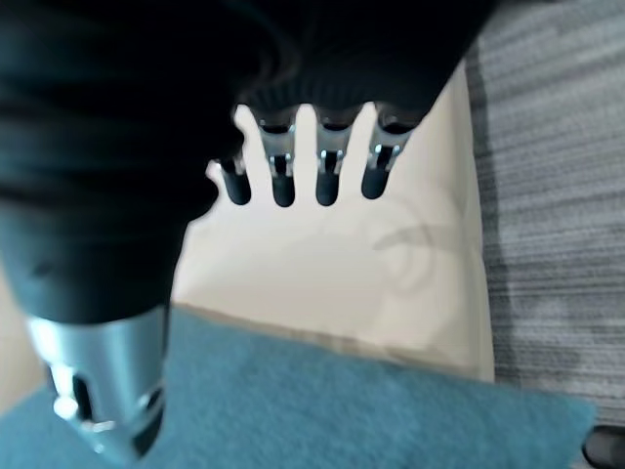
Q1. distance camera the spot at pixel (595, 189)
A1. The depth is 513 millimeters.

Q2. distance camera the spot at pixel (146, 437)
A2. The depth is 72 millimeters.

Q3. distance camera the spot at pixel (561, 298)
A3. The depth is 519 millimeters.

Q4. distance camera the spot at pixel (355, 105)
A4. The depth is 76 millimeters.

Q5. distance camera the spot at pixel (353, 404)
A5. The depth is 170 millimeters.

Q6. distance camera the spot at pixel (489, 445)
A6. The depth is 145 millimeters.

